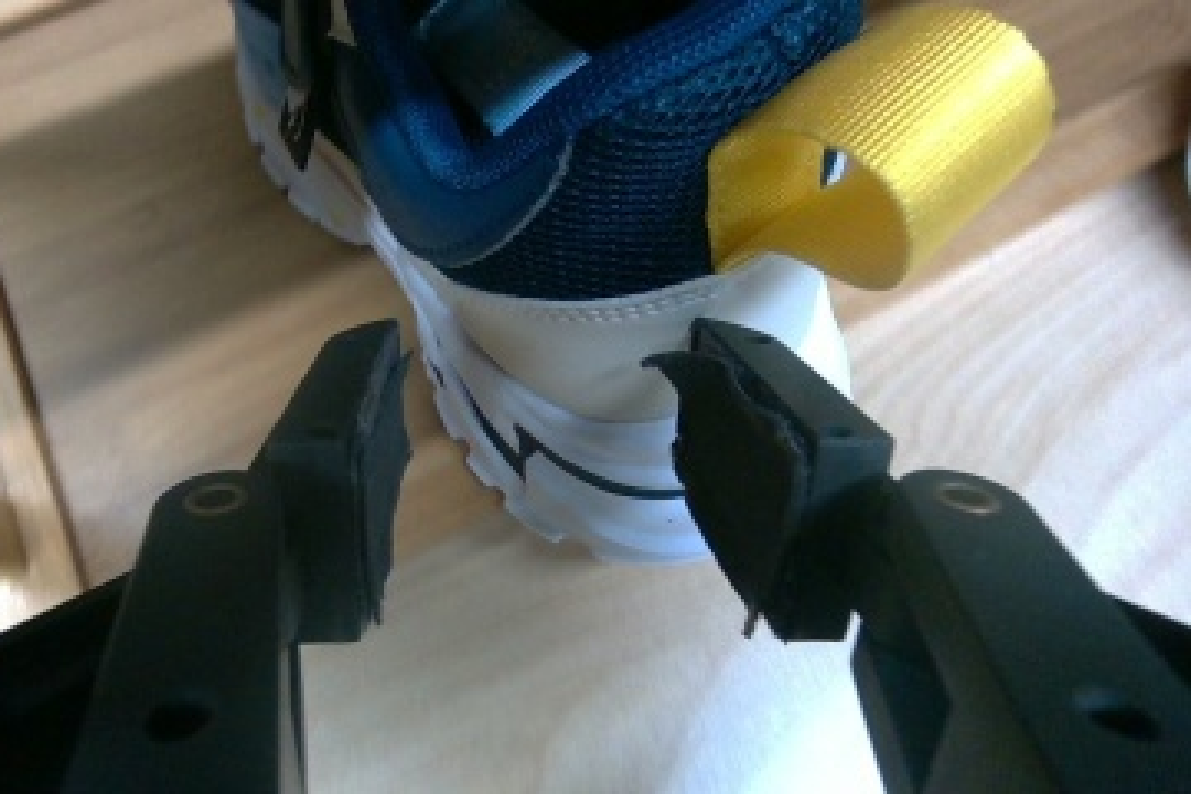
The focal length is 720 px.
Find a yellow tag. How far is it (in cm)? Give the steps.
Pixel: (927, 100)
Edges: (806, 75), (943, 240)
Size in the image = √((943 - 806)² + (240 - 75)²) = 214 px
Actual size ≈ 2.7 cm
Distance from the camera = focal length · actual size / size in the image = 720 · 2.7 / 214 = 9.1 cm
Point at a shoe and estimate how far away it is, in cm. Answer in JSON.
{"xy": [567, 269], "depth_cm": 11.6}
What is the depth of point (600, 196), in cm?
10.7
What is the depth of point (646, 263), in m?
0.11
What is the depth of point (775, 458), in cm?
8.2
